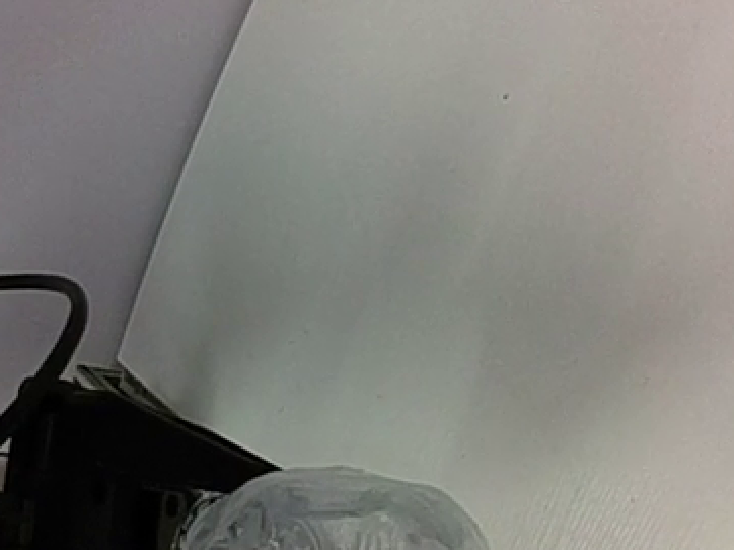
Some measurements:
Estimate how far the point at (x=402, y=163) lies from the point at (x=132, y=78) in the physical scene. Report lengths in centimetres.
30.8 cm.

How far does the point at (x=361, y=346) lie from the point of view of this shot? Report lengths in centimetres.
48.9 cm.

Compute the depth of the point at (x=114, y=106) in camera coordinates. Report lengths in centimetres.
63.1 cm.

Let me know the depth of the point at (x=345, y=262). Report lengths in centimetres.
51.7 cm.

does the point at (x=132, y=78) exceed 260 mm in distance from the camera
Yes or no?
Yes.

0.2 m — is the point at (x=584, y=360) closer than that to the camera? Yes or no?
No.

